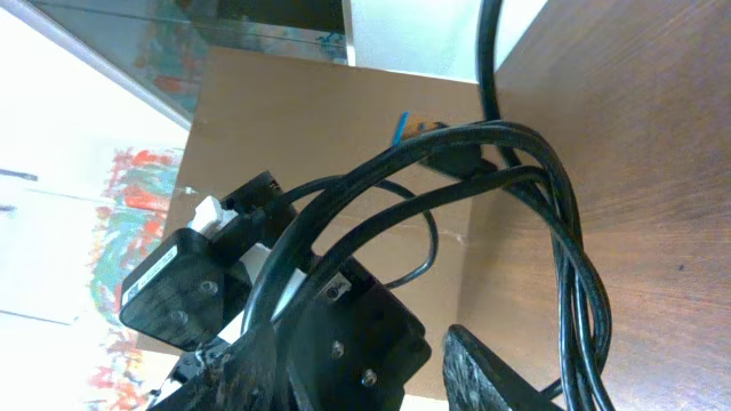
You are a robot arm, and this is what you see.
Please report the distance between the lens and point [661, 170].
[A] 119 cm
[B] 77 cm
[C] 32 cm
[D] 50 cm
Answer: C
i need the depth for point [174, 161]
[A] 240 cm
[B] 462 cm
[C] 125 cm
Answer: A
From the viewpoint of this shot, is point [449, 351] under 20 cm away?
[A] Yes
[B] No
Answer: A
How far apart, point to point, are point [705, 312] and point [661, 170]?
[A] 4 cm
[B] 12 cm
[C] 7 cm
Answer: B
Estimate how far from the lens point [520, 303] is.
[A] 15 cm
[B] 29 cm
[C] 57 cm
Answer: C
Please tell me the depth of point [535, 121] as seen from the camera.
[A] 16 cm
[B] 119 cm
[C] 31 cm
[D] 61 cm
Answer: D
Can you tell me whether point [705, 312] or point [24, 316] is closer to the camera?
[A] point [705, 312]
[B] point [24, 316]
Answer: A
